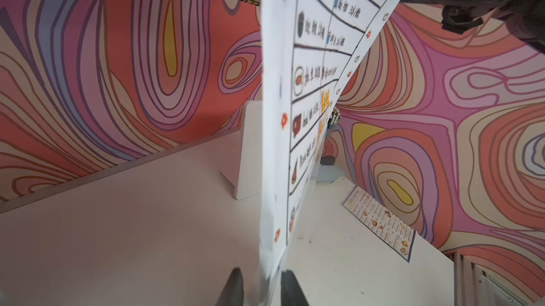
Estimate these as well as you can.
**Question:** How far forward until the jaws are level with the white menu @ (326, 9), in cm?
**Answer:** 3.4 centimeters.

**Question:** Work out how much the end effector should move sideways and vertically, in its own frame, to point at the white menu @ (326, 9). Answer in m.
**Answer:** Right by 0.025 meters / up by 0.098 meters.

